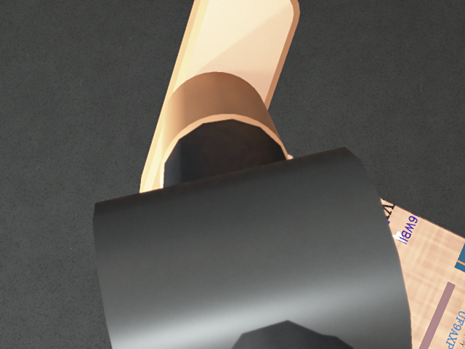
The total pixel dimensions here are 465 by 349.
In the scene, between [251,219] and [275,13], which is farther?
[275,13]

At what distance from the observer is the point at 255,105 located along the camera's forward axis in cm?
25.1

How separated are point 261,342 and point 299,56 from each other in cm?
139.1

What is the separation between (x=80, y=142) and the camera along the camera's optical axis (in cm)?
143.0

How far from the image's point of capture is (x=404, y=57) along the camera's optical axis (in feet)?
4.890

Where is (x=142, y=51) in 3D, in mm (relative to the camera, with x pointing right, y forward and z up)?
(-186, 1506, 253)

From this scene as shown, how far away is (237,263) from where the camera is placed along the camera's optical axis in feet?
0.460

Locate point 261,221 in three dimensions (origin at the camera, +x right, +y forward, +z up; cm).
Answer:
(0.6, 14.4, -0.9)

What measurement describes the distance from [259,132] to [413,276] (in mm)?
451

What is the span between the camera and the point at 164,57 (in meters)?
1.500

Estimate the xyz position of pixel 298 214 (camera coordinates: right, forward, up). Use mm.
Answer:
(13, 144, -8)

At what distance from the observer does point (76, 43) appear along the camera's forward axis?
4.973 feet

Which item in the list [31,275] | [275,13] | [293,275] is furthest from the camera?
[31,275]

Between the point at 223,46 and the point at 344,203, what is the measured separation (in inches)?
6.03

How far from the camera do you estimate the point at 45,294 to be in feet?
4.320

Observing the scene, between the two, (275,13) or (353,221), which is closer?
(353,221)

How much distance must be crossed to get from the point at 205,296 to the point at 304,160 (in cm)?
4.0

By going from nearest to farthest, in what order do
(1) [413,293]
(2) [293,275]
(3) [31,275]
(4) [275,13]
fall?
(2) [293,275]
(4) [275,13]
(1) [413,293]
(3) [31,275]

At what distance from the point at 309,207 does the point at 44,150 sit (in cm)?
133.7

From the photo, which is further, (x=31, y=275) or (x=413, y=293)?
(x=31, y=275)

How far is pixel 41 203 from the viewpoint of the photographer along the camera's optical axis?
4.540ft

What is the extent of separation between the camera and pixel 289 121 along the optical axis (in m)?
1.440

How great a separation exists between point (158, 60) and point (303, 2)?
0.330 meters
